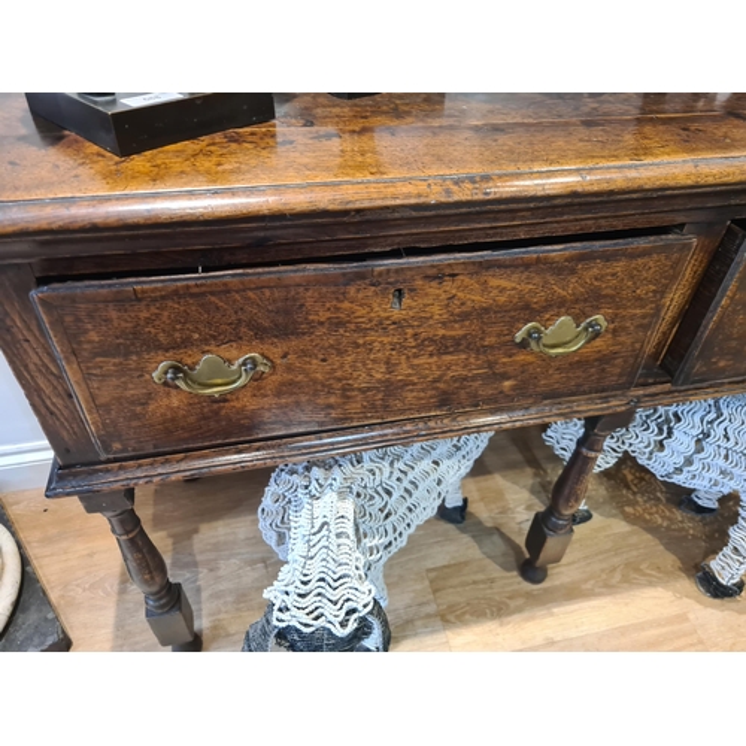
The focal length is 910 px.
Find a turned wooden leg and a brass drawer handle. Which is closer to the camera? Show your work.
Turned wooden leg: pixel (567, 499), depth: about 121.1 cm
Brass drawer handle: pixel (212, 375), depth: about 83.0 cm
Depths: 83.0 < 121.1
Answer: brass drawer handle
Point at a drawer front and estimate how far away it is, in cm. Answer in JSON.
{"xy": [352, 339], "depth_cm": 84.9}
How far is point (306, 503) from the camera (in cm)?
98.3
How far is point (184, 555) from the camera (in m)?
1.40
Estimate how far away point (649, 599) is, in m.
1.37
